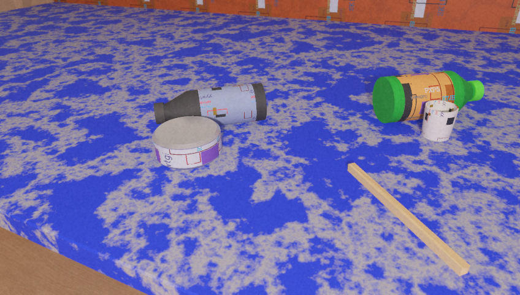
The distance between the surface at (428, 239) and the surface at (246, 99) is 11.6 inches.
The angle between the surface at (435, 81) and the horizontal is 31°.
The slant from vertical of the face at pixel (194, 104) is 39°.
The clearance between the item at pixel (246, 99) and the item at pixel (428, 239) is 6.0 inches.
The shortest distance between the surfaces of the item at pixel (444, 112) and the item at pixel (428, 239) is 5.1 inches.
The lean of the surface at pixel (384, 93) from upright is 0°.
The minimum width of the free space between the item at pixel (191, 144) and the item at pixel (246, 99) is 0.2 inches.
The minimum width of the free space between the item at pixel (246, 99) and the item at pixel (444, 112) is 8.3 inches.
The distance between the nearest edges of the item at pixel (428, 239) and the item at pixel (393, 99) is 4.6 inches.
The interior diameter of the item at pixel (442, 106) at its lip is 1.4 inches.
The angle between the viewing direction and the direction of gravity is 60°.
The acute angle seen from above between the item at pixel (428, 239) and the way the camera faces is 20°.
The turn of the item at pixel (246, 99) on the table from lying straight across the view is 12°.
